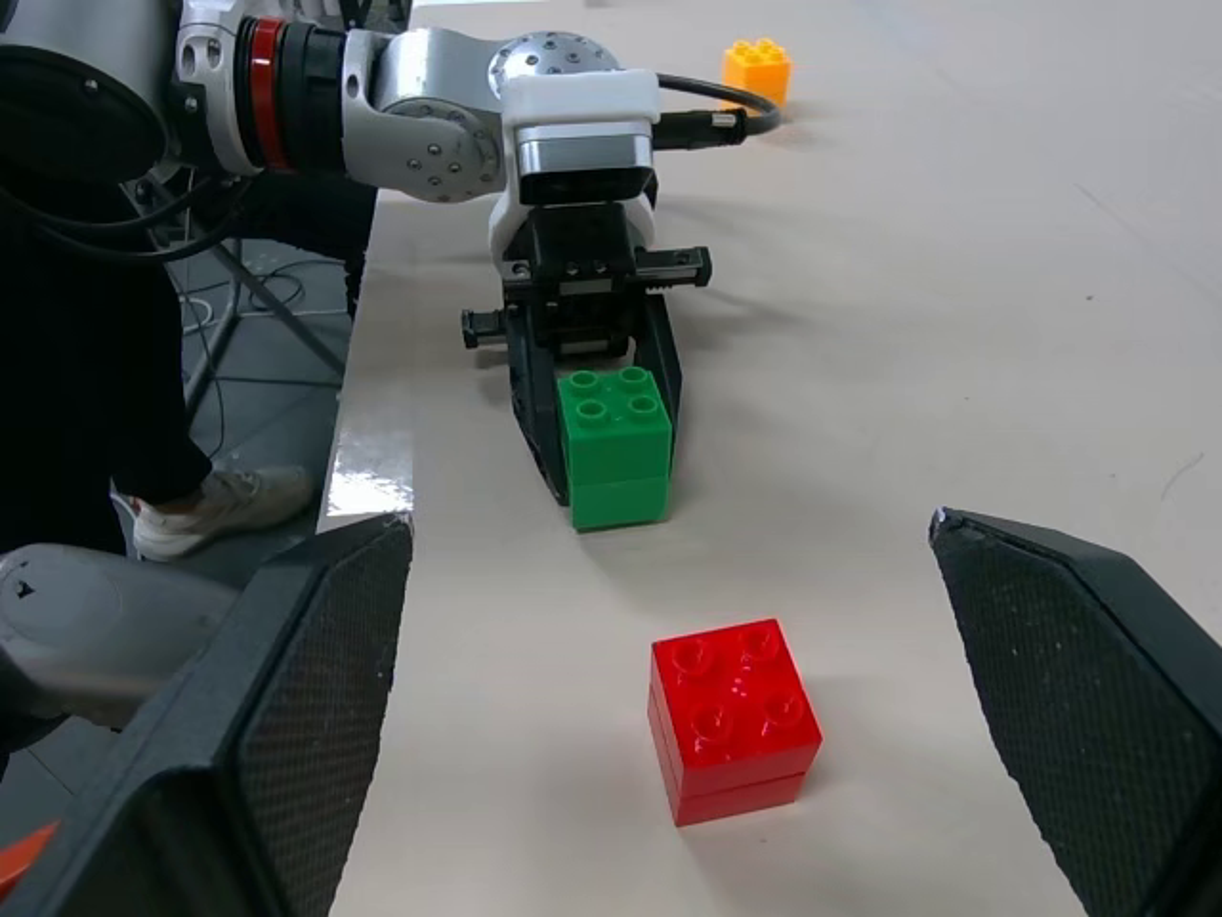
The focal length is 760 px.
the small red studded plastic brick @ column 736, row 715 width: 31mm
the green studded plastic brick @ column 617, row 425_width: 31mm
the green studded plastic brick @ column 617, row 425 length: 47mm
the small red studded plastic brick @ column 736, row 715 depth from viewpoint: 160mm
